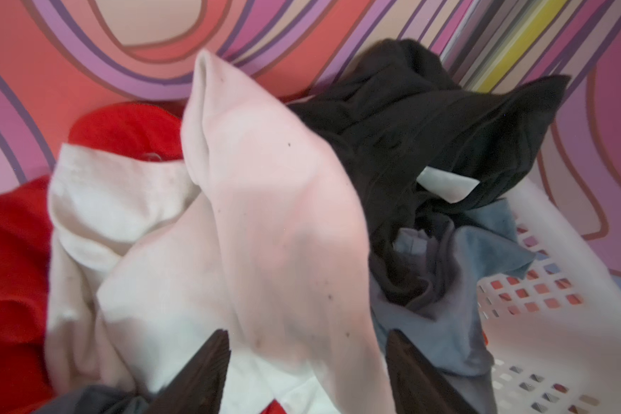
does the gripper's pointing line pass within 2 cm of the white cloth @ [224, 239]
no

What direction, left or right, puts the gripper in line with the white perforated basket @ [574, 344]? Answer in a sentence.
To grasp the white perforated basket @ [574, 344], the jaws have to slide right.

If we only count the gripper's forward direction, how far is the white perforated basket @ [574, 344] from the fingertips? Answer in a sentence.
The along-axis distance from the fingertips to the white perforated basket @ [574, 344] works out to 43 mm.

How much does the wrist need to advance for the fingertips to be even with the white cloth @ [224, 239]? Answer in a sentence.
Along where the gripper points, the separation between its tips and the white cloth @ [224, 239] is 45 mm.

